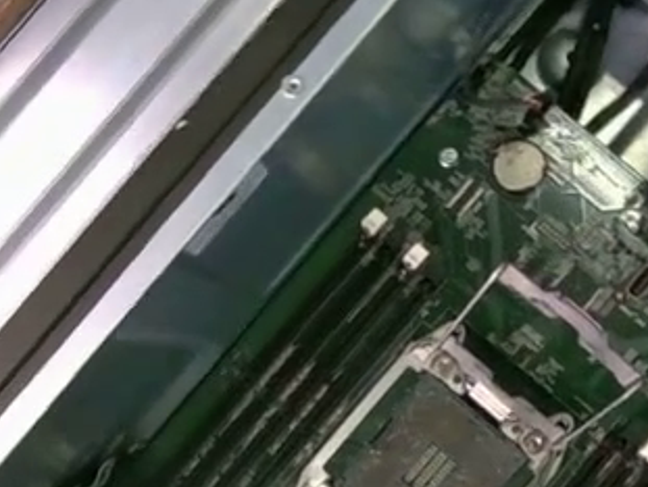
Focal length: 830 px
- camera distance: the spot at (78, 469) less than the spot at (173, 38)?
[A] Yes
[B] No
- A
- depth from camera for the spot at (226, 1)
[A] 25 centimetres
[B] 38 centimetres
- B
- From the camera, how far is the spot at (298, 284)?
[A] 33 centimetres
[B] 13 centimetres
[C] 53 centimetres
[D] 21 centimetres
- A
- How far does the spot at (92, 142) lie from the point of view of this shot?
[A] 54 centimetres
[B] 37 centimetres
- B
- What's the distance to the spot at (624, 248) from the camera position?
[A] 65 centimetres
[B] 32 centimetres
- B
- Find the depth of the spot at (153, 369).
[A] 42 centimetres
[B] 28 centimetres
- B
